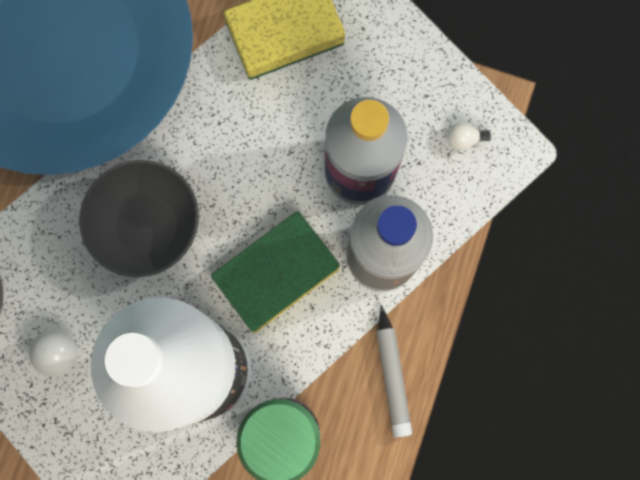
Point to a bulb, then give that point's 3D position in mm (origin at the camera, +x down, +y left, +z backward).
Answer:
(466,136), at (-98, -139, -799)

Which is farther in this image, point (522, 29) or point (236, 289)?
point (522, 29)

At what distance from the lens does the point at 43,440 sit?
0.775m

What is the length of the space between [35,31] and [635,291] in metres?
1.204

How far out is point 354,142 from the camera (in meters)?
0.683

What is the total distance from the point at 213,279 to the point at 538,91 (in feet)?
3.575

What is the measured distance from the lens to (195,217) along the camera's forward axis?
77.4cm

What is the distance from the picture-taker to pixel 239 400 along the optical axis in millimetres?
765

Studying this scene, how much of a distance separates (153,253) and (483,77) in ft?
1.201

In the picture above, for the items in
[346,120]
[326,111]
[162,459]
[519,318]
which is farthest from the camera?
[519,318]

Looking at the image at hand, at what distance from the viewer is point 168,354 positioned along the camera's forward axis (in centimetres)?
50.7

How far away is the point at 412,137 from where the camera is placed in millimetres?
826

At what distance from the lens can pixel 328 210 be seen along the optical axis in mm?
813

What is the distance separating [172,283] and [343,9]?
1.056 feet

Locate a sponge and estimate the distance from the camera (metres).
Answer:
(282, 32), 0.815 metres

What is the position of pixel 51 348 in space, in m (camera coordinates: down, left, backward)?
(0.096, 0.238, -0.747)

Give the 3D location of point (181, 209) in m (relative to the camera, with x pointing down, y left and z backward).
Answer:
(-0.029, 0.132, -0.802)

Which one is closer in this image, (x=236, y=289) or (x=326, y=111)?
(x=236, y=289)

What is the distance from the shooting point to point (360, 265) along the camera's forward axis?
2.326ft
